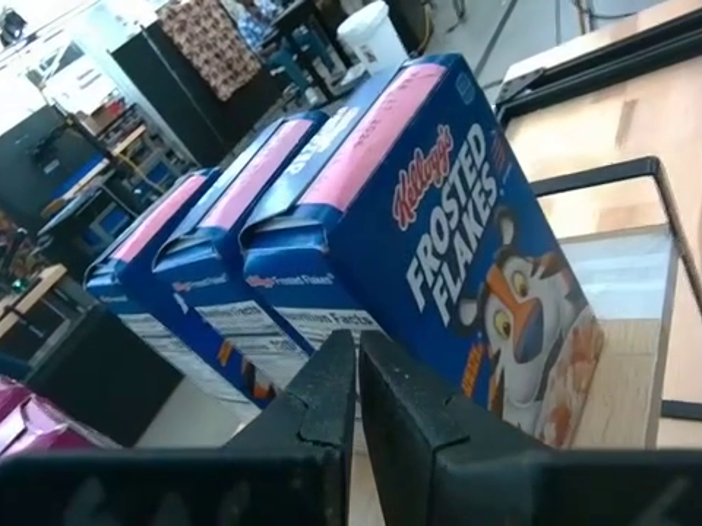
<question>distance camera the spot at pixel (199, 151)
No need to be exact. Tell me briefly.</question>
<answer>Approximately 508 cm.</answer>
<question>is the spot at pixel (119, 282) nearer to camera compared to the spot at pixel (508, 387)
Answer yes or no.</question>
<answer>No.</answer>
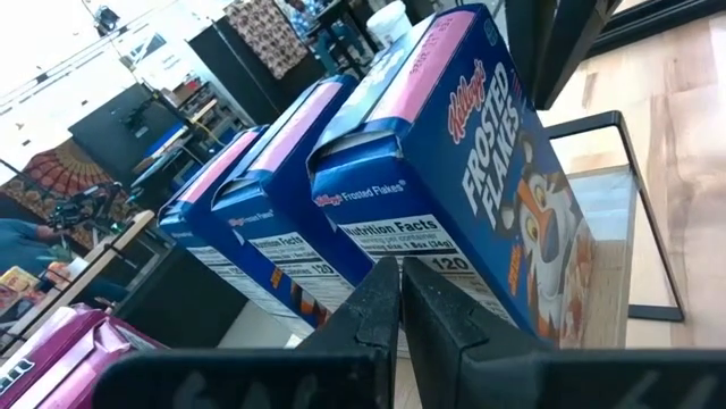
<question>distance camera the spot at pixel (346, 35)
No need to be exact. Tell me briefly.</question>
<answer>Approximately 425 cm.</answer>
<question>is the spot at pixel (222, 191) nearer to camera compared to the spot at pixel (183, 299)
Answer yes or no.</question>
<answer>Yes.</answer>
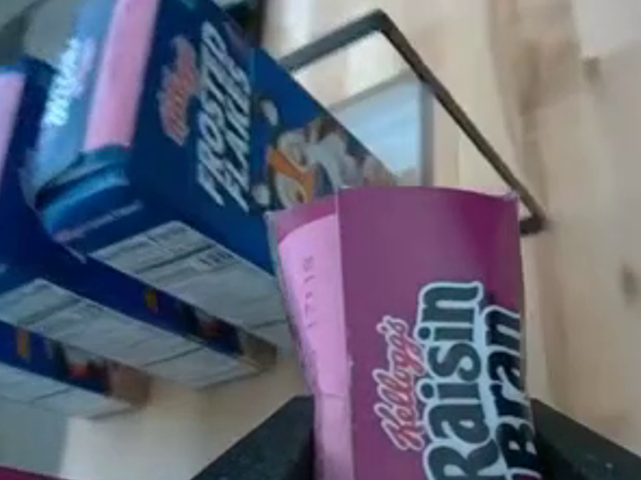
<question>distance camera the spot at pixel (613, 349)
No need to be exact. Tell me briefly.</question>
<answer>Approximately 35 cm.</answer>
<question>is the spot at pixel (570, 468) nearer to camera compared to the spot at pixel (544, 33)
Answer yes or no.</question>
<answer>Yes.</answer>
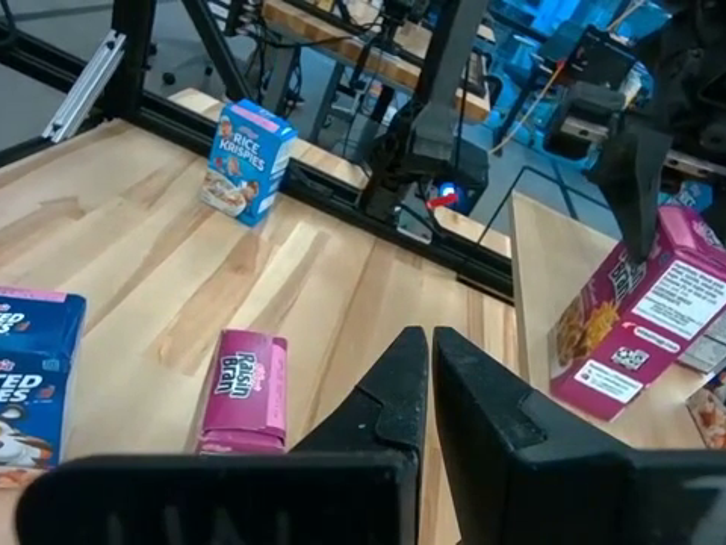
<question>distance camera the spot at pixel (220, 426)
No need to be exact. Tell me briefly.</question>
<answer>Approximately 24 cm.</answer>
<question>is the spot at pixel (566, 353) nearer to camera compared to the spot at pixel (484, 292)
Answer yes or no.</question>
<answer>Yes.</answer>
